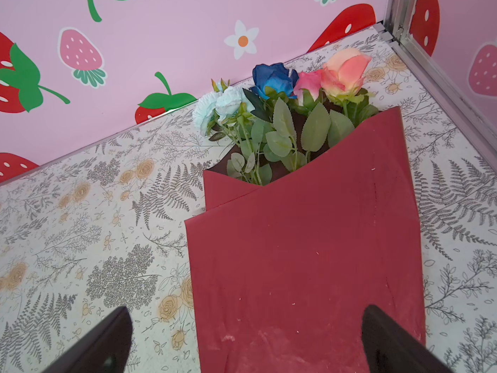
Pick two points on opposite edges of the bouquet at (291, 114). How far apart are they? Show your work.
True size: about 24.9 cm
Edges: (213, 140), (366, 90)
Apparent size = sqrt((366 - 213)^2 + (140 - 90)^2) = 161 px
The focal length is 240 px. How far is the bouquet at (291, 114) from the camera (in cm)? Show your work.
Distance from the camera = focal length * true size / apparent size = 240 * 24.9 / 161 = 37.1 cm
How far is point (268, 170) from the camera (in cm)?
35.4
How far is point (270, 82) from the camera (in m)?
0.337
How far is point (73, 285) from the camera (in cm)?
37.9
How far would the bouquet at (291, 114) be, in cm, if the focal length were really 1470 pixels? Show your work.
Distance from the camera = focal length * true size / apparent size = 1470 * 24.9 / 161 = 227.3 cm
